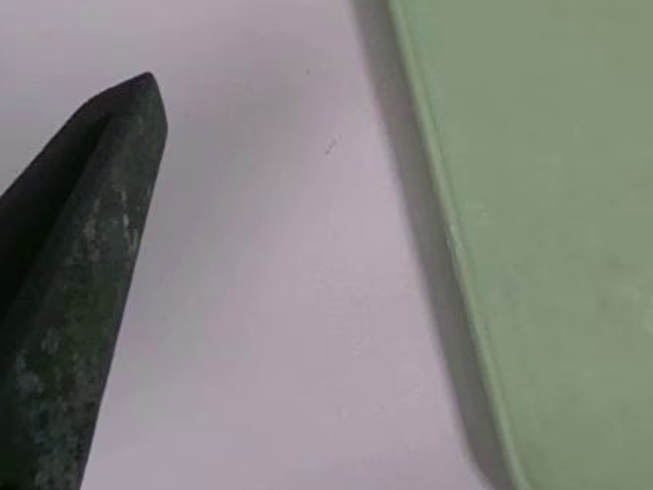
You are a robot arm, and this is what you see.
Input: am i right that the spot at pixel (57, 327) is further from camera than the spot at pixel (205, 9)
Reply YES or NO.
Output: NO
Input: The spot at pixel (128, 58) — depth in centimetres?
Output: 23.8 centimeters or so.
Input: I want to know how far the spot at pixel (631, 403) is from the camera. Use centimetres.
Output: That's 24.5 centimeters.
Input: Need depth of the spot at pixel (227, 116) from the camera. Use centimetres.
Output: About 24.0 centimeters from the camera.
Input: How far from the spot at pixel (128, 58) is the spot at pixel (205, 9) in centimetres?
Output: 2.2 centimeters
